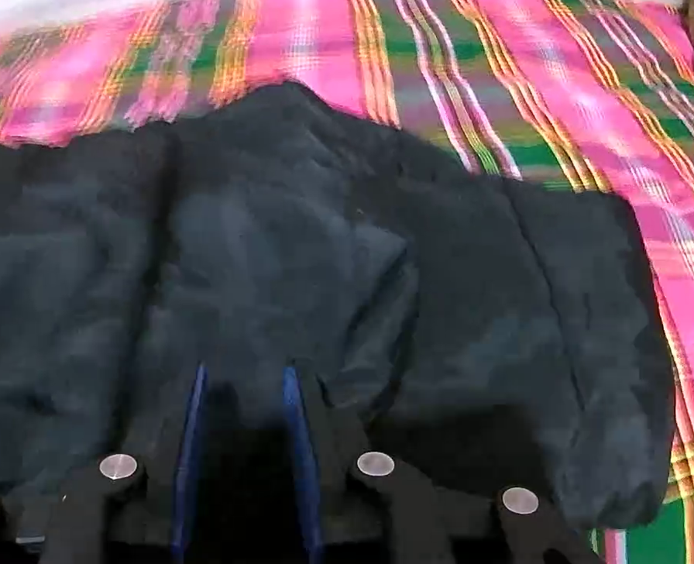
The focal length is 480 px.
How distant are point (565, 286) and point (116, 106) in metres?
0.42

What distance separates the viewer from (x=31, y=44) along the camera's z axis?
20.95 inches

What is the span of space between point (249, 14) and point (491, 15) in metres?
0.29

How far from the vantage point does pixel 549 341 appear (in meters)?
0.15

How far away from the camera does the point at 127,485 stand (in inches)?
2.56

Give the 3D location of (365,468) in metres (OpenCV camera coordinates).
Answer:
(0.004, 0.031, 0.076)

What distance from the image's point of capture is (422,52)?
0.43 m

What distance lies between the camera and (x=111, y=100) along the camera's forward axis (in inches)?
15.99

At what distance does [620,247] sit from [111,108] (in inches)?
17.09

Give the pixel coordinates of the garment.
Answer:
[246,263]

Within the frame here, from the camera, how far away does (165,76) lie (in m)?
0.42

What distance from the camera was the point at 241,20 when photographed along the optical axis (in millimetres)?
494

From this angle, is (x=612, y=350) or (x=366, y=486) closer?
(x=366, y=486)

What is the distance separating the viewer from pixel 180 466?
75 millimetres

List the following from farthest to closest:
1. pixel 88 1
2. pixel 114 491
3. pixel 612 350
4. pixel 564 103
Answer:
pixel 88 1, pixel 564 103, pixel 612 350, pixel 114 491

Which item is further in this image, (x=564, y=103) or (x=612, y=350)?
(x=564, y=103)

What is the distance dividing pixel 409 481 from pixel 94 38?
2.148ft

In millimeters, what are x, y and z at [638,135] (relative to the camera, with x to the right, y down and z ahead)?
(262, -118, 345)
